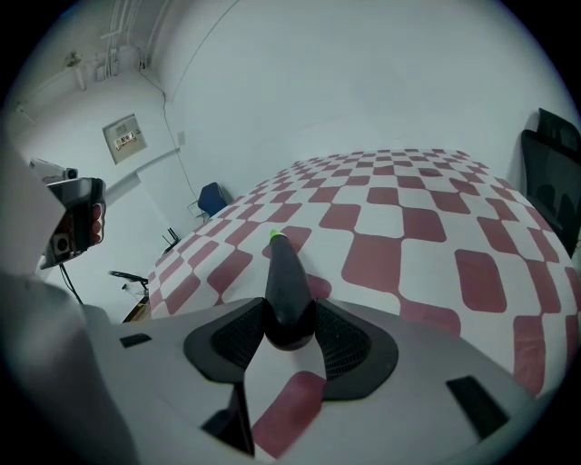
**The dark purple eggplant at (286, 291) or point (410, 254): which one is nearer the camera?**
The dark purple eggplant at (286, 291)

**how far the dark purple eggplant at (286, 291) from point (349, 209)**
About 7.9 in

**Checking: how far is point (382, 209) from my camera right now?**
About 8.3 in

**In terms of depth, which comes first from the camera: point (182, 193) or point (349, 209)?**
Point (349, 209)

